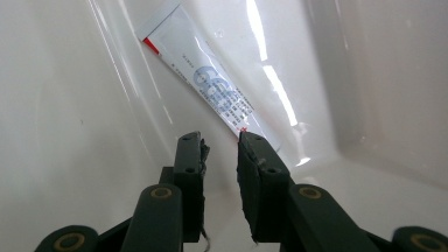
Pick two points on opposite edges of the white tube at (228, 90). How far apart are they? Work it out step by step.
Actual size ≈ 11.3 cm
Opposite edges: (154, 15), (273, 135)
Apparent size = √((273 - 154)² + (135 - 15)²) = 169 px
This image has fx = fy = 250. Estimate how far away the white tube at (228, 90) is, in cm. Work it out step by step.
Depth = focal length × actual size / apparent size = 250 × 11.3 / 169 = 16.7 cm
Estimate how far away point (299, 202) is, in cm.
6.9
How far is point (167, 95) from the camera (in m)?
0.17
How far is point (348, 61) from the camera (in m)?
0.16
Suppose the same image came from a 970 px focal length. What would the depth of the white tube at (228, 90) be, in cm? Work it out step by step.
Depth = focal length × actual size / apparent size = 970 × 11.3 / 169 = 64.9 cm
